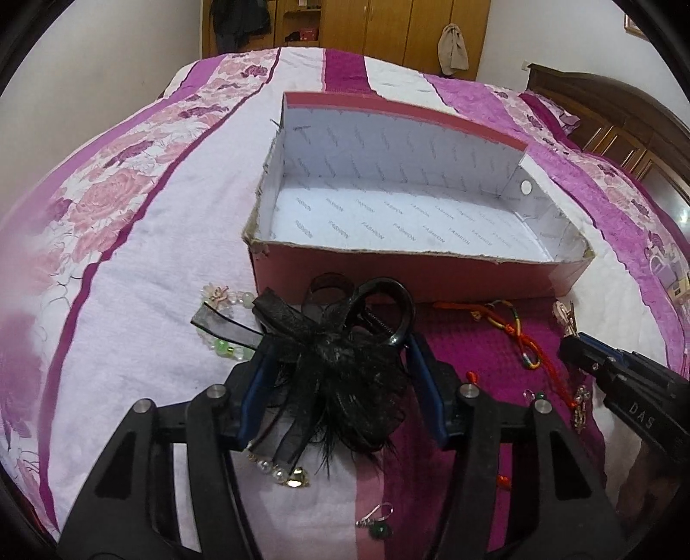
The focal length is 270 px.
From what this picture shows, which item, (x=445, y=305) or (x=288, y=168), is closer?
(x=445, y=305)

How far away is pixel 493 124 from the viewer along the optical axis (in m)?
0.710

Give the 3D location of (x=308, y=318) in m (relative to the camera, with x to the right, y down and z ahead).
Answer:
(-0.013, 0.019, 0.110)

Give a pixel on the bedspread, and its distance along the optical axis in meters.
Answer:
(142,267), 0.149 meters

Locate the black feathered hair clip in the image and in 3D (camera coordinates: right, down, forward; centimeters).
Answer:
[346,366], at (0.2, 3.3, 9.2)

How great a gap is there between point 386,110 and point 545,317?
22.0 cm

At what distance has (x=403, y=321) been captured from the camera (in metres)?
0.110

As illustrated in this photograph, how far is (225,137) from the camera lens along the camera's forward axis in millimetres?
304

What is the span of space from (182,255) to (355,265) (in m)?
0.123

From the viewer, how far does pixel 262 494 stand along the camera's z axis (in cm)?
8.1

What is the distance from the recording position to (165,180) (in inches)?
8.78

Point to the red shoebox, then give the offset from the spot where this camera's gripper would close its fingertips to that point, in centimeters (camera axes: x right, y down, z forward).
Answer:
(446, 276), offset (5.6, -3.4, 0.2)

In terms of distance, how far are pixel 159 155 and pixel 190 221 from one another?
174 millimetres

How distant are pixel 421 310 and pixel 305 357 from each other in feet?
0.268

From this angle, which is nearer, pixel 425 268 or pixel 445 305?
pixel 425 268

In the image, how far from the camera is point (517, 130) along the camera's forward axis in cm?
76.9

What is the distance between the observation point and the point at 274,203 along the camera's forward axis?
196 millimetres

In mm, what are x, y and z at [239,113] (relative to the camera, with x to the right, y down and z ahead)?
(-186, -298, 398)

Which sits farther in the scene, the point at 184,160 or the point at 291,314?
the point at 184,160

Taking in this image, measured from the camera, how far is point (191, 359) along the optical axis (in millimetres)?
115
